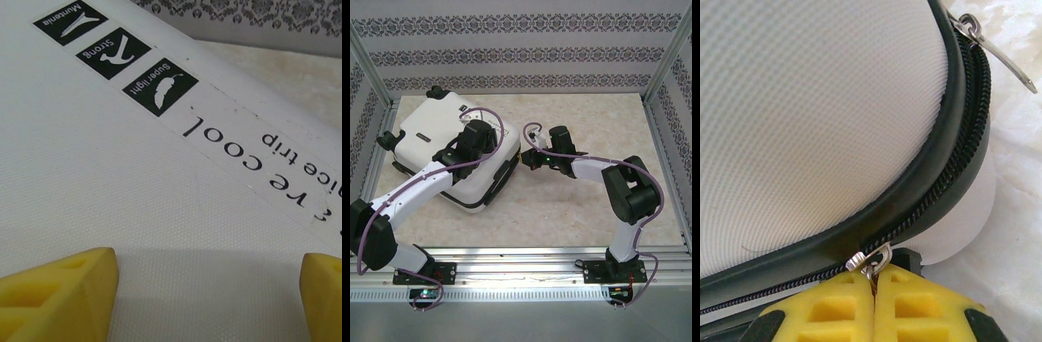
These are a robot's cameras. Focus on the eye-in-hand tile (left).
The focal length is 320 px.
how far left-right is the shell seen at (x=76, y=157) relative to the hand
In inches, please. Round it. 2 inches left
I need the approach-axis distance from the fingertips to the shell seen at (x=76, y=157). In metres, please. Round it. About 0.04 metres
